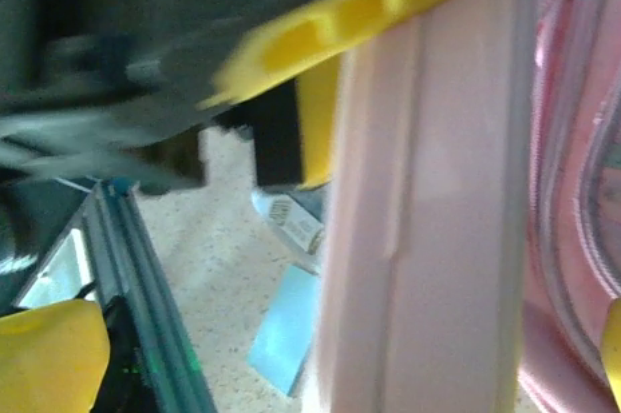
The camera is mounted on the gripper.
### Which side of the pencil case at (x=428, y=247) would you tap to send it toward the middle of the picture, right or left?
right

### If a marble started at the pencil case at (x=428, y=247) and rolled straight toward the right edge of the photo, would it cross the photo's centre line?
no

